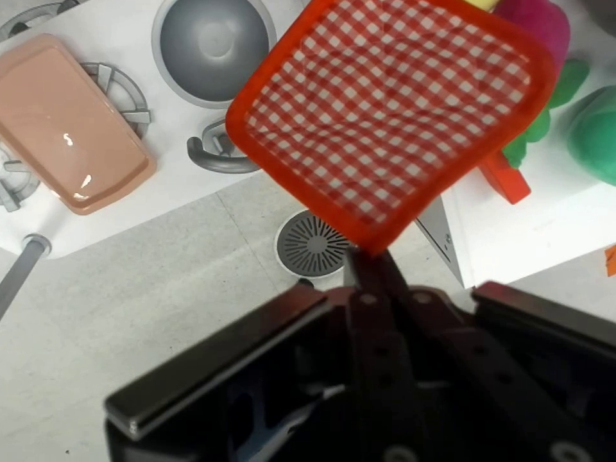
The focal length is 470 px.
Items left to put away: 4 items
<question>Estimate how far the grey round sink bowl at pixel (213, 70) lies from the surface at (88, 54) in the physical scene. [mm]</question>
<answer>162</answer>
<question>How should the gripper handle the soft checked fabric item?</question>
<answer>It should hold the item firmly by an edge or corner and move it slowly so that it does not snag on nearby objects.</answer>
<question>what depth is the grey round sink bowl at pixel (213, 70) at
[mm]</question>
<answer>652</answer>
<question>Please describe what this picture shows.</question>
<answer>A gripper is near a red-and-white checked fabric item with a red-orange border, above what appears to be a toy kitchen with a grey basin, a pinkish tray and colourful objects on white surfaces.</answer>
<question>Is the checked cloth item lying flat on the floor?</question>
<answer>No, it is not.</answer>
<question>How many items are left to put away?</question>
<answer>There are 4 items left to put away.</answer>
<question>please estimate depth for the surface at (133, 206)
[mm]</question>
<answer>709</answer>
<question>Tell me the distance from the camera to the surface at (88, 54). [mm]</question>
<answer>605</answer>
